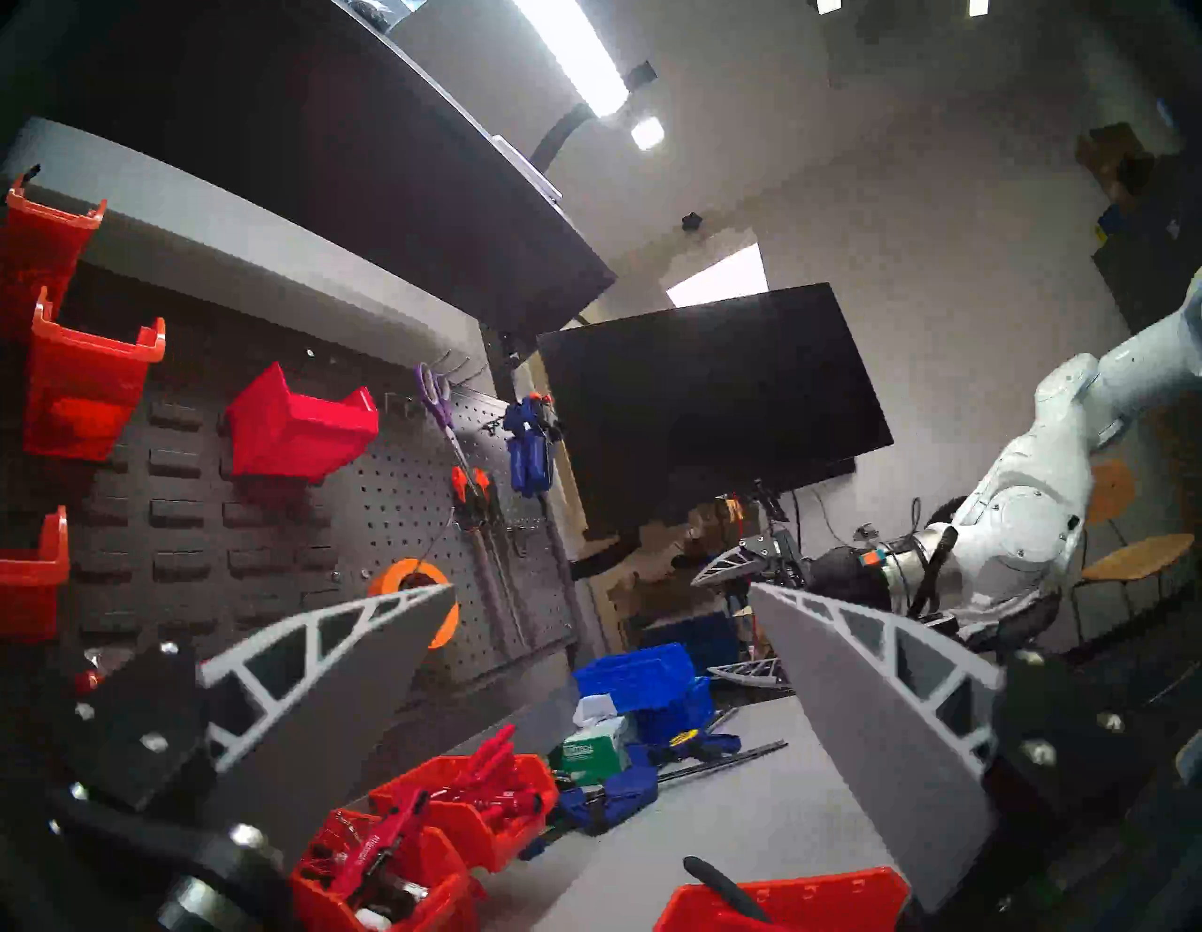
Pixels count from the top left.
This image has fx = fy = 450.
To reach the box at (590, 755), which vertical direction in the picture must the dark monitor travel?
down
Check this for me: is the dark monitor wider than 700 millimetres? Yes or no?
no
